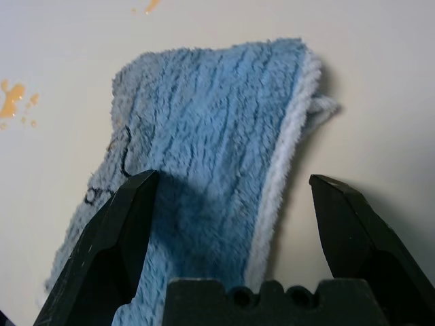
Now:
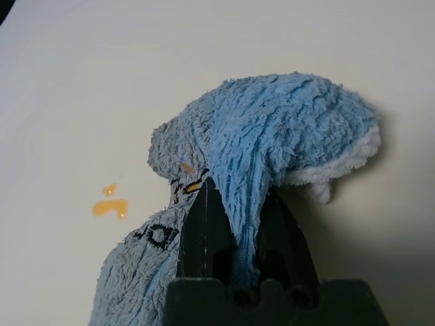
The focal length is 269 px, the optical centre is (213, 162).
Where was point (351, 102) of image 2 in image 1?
moved
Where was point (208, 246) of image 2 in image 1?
on the gripper
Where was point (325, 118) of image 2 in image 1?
moved
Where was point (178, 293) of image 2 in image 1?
on the gripper
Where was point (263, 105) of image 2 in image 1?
moved
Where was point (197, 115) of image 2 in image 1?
moved
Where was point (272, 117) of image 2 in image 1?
moved
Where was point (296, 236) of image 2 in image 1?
on the gripper
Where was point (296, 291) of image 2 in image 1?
on the gripper
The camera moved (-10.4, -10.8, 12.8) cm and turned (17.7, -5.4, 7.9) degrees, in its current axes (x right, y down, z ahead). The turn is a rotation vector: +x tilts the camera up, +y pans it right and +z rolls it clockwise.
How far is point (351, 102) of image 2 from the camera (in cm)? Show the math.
In image 1: it moved, so can't triangulate
Estimated depth ~ 11.2 cm
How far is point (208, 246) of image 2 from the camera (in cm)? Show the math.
In image 1: it moves with the camera, so can't triangulate
Estimated depth ~ 8.0 cm
